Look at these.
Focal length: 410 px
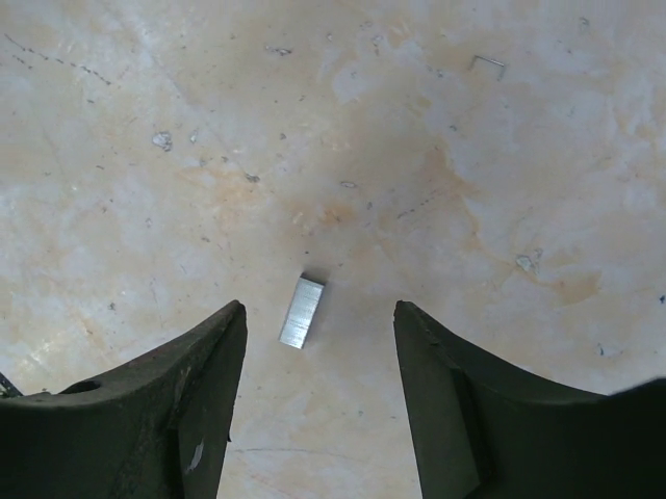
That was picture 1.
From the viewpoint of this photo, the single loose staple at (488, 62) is 6 inches away.
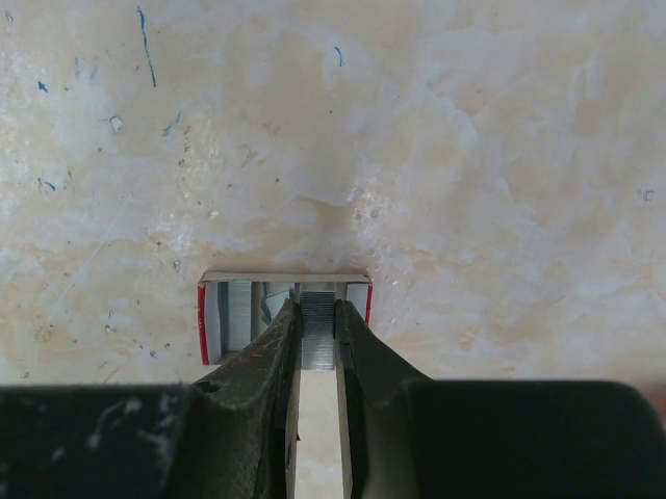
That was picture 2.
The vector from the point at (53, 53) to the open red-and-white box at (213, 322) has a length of 4 inches.
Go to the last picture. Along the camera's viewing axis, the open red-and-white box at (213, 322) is 6 inches out.
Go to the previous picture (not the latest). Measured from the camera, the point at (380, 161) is 7 inches away.
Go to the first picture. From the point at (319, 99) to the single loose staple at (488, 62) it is 3 inches.
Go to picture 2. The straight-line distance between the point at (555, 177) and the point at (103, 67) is 7 inches.
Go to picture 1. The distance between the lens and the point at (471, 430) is 3 inches.
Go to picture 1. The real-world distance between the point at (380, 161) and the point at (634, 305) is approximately 5 inches.
